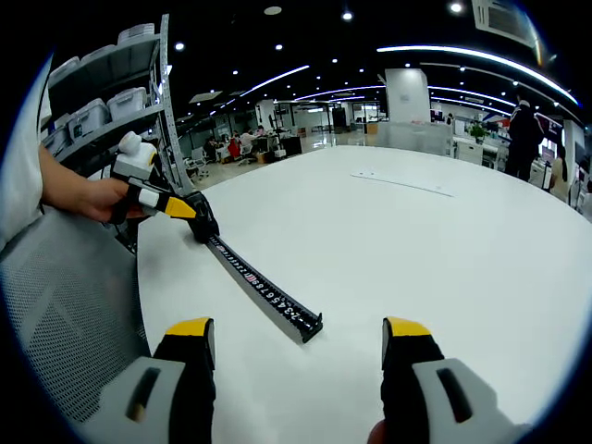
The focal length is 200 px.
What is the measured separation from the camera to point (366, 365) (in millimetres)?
122

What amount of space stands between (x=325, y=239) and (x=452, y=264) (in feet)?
0.615

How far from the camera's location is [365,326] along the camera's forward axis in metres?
0.156

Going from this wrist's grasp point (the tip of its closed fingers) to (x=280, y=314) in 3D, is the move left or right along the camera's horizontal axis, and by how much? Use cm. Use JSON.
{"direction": "left", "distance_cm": 2.2}

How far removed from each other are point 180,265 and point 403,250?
1.106 ft

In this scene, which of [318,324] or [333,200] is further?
[333,200]

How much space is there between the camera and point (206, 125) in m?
5.212

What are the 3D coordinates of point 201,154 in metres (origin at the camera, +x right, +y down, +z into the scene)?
(-2.827, -2.109, 4.821)

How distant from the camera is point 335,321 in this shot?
167mm

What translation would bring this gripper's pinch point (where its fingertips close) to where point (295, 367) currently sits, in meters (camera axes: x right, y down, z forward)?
(-0.008, 0.052, 0.006)

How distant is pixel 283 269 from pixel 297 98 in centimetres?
658.6

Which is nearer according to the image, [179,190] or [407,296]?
[407,296]

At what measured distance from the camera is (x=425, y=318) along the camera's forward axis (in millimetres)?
144

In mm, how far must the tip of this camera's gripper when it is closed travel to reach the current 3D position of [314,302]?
68

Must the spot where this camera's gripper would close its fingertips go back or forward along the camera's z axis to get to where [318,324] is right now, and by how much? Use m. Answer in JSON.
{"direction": "forward", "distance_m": 0.028}

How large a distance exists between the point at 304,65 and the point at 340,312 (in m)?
5.819

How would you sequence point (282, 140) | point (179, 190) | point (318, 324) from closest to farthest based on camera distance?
point (318, 324)
point (179, 190)
point (282, 140)

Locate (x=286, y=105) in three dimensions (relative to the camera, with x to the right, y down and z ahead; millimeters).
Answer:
(-431, -3895, 5338)

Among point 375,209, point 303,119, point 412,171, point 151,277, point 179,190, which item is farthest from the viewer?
point 303,119

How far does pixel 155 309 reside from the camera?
0.193 metres

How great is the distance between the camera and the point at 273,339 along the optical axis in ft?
0.519

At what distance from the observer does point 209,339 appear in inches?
3.05

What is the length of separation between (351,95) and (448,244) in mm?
6604

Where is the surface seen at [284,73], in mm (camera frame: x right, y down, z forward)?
(-438, -4406, 4270)

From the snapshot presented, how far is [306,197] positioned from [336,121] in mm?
6026

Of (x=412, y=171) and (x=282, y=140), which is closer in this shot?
(x=412, y=171)

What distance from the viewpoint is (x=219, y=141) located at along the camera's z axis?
5.416 m
